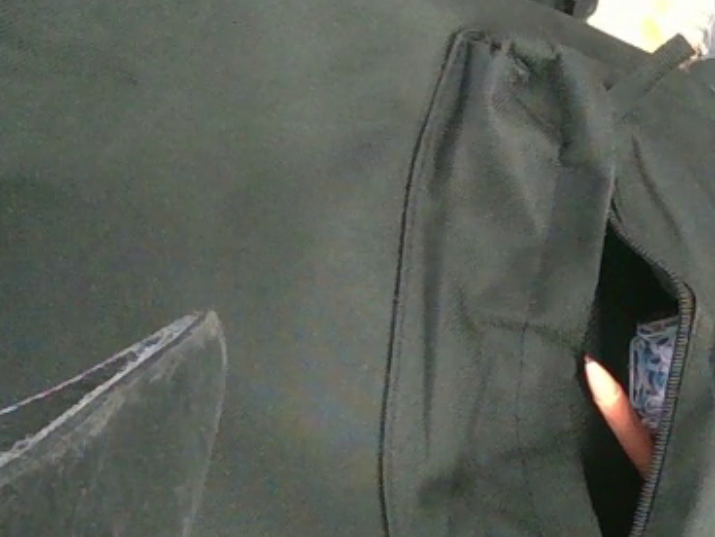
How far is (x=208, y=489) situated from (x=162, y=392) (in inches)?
5.55

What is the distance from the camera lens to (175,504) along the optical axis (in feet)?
0.43

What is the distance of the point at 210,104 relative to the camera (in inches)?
10.43

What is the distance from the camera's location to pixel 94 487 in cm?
10.3

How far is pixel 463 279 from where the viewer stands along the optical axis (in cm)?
29.5

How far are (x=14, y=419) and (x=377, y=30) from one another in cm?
19.9

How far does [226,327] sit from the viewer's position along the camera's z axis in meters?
0.27

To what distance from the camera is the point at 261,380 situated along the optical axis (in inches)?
10.66

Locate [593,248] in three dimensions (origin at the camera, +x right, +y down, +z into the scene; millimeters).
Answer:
(81, -7, 279)

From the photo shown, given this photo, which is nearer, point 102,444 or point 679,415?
point 102,444

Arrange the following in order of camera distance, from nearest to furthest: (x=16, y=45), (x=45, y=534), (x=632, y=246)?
(x=45, y=534), (x=16, y=45), (x=632, y=246)

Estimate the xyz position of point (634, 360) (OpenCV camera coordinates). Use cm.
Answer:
(10.3, 3.5, 30.4)

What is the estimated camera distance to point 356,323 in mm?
284

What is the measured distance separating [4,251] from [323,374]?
9.9 cm

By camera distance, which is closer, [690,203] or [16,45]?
[16,45]

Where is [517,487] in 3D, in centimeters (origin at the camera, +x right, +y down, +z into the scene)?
(5.5, 7.5, 28.6)

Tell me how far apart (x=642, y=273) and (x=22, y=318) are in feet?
0.66

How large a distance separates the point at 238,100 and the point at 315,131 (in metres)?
0.03

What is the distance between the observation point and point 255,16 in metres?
0.26

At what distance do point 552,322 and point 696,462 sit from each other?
6.8cm

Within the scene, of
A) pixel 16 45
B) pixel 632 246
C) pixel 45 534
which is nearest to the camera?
pixel 45 534

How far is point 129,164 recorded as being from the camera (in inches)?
10.24
